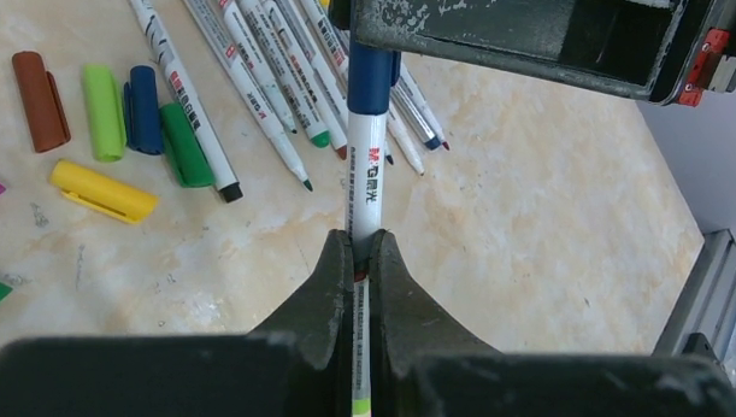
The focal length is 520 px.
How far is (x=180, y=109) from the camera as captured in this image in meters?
0.241

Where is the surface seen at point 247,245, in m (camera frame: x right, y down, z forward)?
(-0.059, 0.018, 0.255)

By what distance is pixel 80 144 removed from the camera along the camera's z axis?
0.717 feet

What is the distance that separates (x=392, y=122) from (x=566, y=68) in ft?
0.675

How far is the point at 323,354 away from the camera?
6.9 cm

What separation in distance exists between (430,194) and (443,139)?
43 mm

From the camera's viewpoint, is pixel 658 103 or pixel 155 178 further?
pixel 155 178

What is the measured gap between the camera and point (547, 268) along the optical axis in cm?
40.6

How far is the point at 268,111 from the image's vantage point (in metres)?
0.271

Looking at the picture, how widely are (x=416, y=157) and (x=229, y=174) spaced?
0.437 feet

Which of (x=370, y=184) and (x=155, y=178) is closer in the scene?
(x=370, y=184)

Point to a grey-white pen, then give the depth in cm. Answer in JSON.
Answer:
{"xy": [365, 172], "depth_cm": 14.3}

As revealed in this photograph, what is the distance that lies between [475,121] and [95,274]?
0.285 metres

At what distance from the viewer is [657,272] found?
0.519 m

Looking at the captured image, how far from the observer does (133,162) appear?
23.1 cm

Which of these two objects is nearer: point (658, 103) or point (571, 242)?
point (658, 103)

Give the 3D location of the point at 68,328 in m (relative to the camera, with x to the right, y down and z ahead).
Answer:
(-0.115, 0.046, 0.200)

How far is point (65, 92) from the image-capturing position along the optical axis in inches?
8.65
